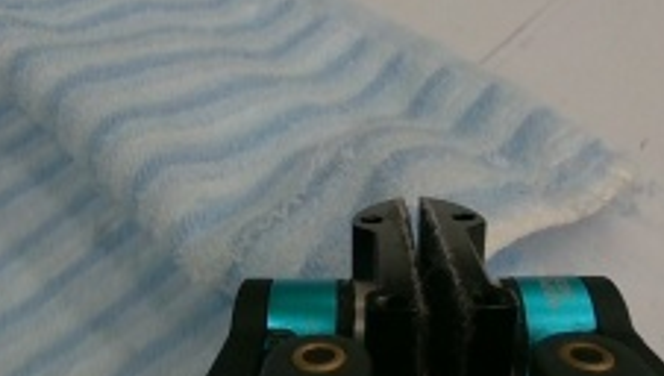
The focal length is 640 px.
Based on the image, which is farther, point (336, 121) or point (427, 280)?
point (336, 121)

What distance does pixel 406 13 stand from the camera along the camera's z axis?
23.9 centimetres

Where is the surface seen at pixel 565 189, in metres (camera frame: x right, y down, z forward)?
(0.065, 0.001, 0.176)

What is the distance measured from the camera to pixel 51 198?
190 mm

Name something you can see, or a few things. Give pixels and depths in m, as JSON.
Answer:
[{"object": "towel", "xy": [92, 71], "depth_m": 0.199}]

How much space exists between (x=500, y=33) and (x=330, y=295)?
172 millimetres

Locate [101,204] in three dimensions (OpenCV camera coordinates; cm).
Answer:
(-6.7, 0.5, 18.9)

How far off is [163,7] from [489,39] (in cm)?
11.6

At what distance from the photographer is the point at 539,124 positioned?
188mm

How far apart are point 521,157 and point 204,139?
0.091 meters

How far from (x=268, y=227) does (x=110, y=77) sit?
75mm

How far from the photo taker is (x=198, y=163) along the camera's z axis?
7.07 inches

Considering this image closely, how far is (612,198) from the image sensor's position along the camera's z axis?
0.178m

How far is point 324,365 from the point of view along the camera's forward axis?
0.220 ft

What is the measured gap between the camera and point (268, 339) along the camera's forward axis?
0.079 metres

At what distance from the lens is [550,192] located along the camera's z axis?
0.574 ft

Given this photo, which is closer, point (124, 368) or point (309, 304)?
point (309, 304)

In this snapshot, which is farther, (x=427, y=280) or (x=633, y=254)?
(x=633, y=254)
